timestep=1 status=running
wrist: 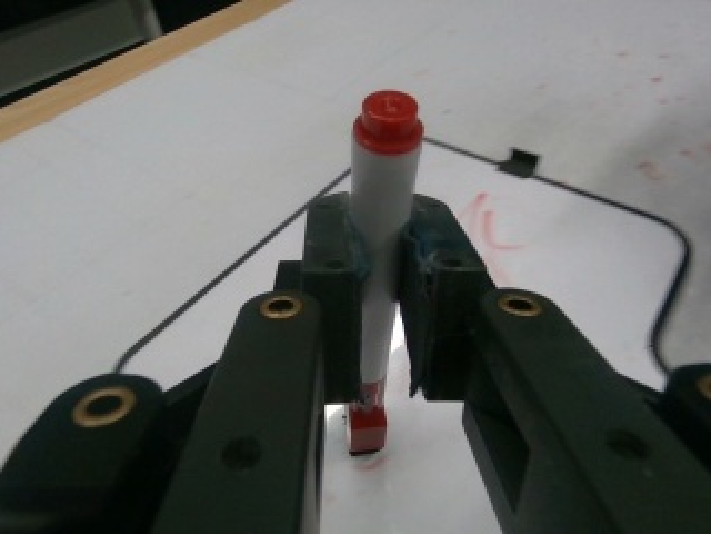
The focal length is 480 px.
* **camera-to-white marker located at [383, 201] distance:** 9.3 centimetres
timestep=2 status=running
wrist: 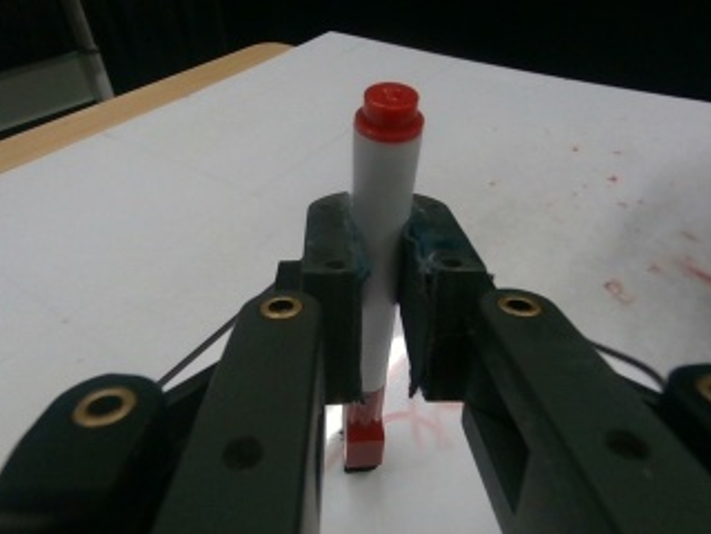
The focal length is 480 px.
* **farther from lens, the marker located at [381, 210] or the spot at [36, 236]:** The spot at [36, 236]
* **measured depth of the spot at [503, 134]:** 33.5 centimetres
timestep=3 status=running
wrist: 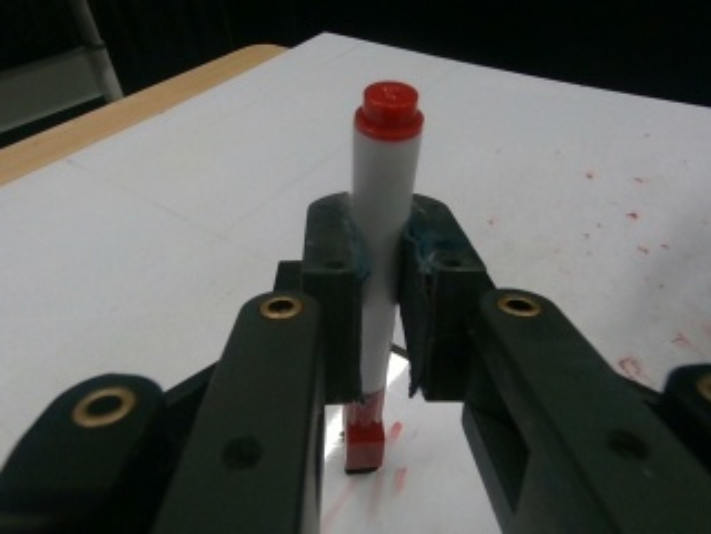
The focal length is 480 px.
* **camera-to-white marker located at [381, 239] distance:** 9.9 centimetres
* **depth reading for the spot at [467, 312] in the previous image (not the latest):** 8.4 centimetres
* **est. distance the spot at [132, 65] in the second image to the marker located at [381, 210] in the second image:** 174.4 centimetres
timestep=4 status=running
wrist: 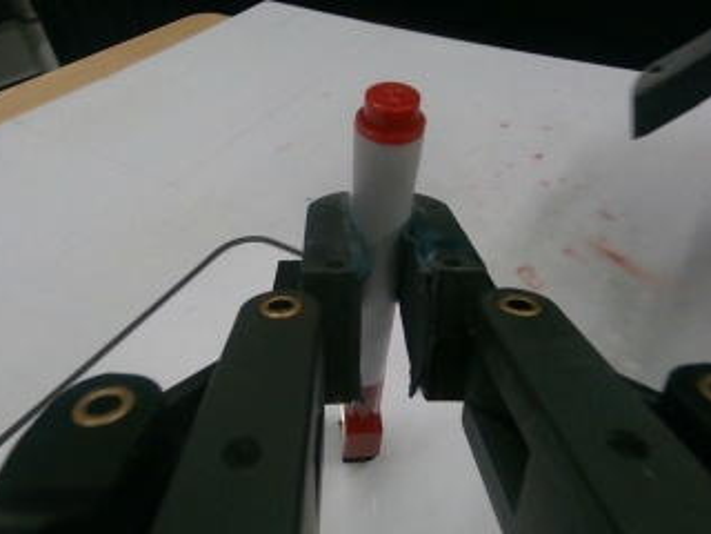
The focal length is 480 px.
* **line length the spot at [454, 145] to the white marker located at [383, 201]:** 21.8 centimetres
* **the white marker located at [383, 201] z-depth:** 9.4 centimetres
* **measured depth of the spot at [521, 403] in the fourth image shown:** 6.4 centimetres
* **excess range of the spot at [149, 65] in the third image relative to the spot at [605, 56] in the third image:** 112.0 centimetres
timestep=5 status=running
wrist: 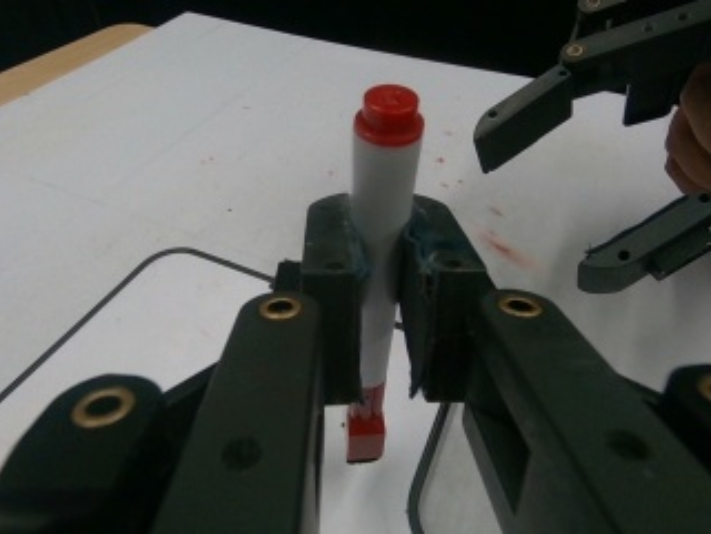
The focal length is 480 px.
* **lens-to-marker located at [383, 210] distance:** 9.5 centimetres
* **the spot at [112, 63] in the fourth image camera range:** 41.7 centimetres
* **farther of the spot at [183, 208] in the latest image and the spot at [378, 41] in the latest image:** The spot at [378, 41] in the latest image
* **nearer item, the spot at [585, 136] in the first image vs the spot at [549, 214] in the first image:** The spot at [549, 214] in the first image
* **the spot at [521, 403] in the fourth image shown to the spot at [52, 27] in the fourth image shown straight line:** 177.5 centimetres
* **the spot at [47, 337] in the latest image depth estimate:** 21.0 centimetres
